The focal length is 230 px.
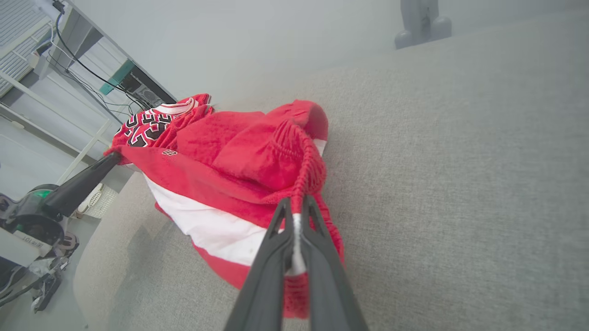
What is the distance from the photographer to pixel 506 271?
114mm

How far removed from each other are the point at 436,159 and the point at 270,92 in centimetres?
29.9

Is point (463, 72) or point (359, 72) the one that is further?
point (359, 72)

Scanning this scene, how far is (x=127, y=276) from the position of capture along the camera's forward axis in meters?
0.290

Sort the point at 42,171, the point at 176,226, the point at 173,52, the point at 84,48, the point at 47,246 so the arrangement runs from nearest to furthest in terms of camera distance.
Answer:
the point at 47,246 → the point at 176,226 → the point at 173,52 → the point at 84,48 → the point at 42,171

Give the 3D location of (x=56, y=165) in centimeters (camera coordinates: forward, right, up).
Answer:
(158.7, -173.0, -0.7)

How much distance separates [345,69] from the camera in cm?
31.5

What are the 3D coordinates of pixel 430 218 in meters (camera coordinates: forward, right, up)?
(0.148, 0.090, -0.035)

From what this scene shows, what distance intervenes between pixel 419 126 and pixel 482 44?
125 millimetres

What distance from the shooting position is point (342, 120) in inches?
9.73

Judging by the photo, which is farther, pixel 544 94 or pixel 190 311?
pixel 190 311

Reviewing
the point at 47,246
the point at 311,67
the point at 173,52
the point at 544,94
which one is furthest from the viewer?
the point at 173,52

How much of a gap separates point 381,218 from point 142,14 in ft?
2.965

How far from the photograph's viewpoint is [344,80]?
29.7 cm

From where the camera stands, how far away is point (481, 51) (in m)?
0.217

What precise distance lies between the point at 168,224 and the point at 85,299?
20.1cm

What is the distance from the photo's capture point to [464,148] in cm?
16.4

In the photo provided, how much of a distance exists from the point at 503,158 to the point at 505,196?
0.096 ft

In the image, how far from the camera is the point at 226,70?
2.591 feet

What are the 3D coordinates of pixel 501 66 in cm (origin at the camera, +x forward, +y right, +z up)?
(19.5, 18.5, 8.7)

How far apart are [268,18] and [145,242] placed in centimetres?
57.8

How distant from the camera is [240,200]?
0.159 m

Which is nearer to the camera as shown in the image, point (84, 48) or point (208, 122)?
point (208, 122)
